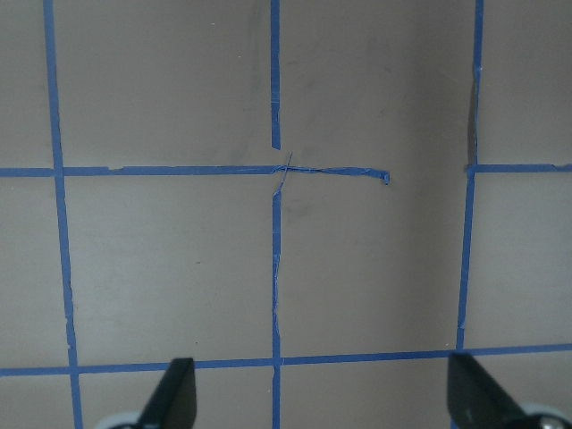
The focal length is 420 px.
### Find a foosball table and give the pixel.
I don't see the foosball table anywhere in the frame.

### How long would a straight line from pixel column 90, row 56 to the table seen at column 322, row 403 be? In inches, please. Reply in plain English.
The segment joining pixel column 90, row 56 and the table seen at column 322, row 403 has a length of 19.4 inches.

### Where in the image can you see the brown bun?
This image doesn't seem to have a brown bun in it.

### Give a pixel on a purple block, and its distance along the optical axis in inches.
I can't see the purple block here.

